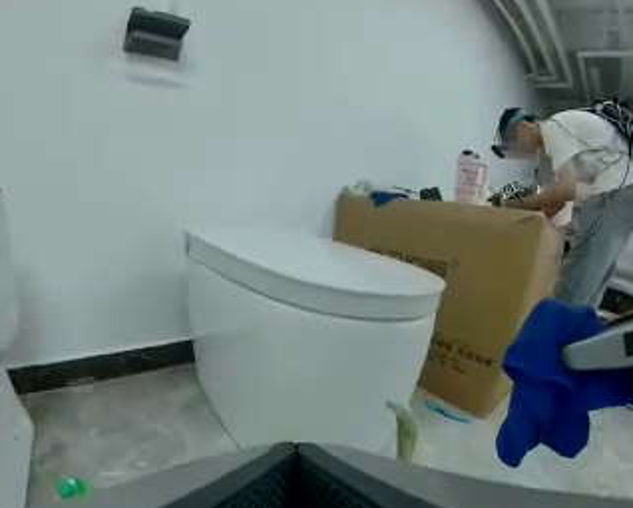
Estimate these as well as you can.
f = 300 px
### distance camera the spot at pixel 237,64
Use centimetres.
~95.4 centimeters

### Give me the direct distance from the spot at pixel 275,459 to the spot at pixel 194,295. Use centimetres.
~74.8 centimeters

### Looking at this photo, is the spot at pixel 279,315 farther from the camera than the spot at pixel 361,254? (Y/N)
N

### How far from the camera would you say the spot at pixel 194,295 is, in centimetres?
~76.1 centimeters

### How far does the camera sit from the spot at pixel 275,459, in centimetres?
~8.5 centimeters

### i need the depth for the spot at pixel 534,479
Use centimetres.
~55.8 centimeters

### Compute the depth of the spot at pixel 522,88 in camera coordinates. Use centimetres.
~291.5 centimeters

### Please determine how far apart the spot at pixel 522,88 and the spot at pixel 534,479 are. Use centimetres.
~383.0 centimeters

